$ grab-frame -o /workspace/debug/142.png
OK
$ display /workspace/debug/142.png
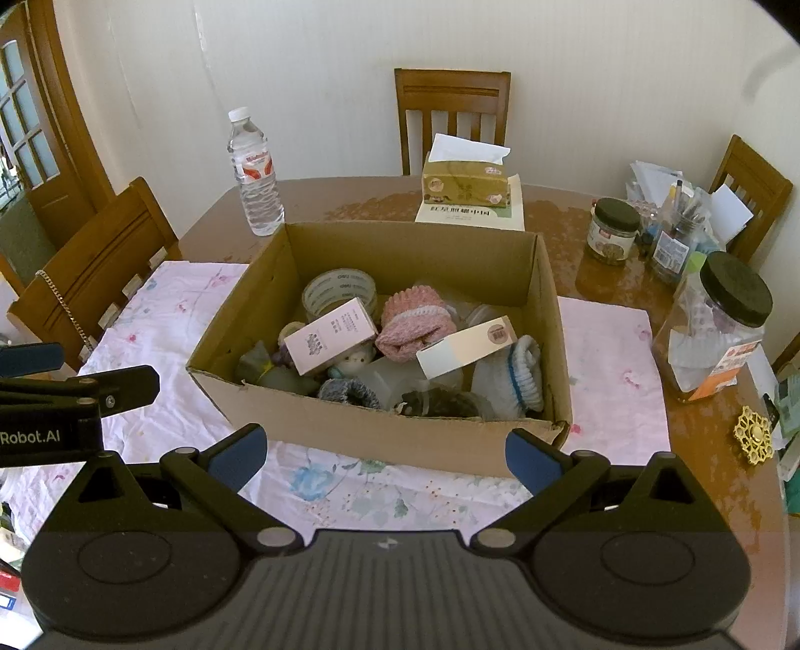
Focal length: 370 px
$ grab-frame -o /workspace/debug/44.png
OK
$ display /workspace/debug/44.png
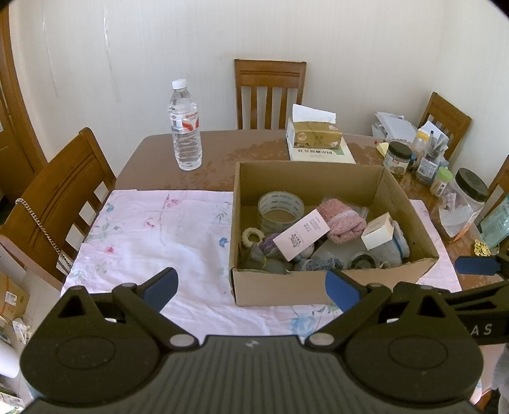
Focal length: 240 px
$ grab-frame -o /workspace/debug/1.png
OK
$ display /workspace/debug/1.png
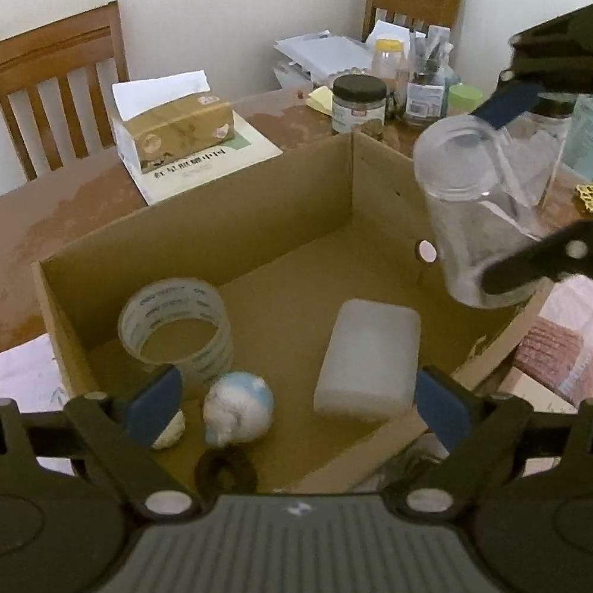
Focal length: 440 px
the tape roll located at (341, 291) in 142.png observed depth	44.3 centimetres.
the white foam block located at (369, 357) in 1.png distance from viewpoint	29.1 centimetres.
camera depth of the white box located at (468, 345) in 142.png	26.5 centimetres.
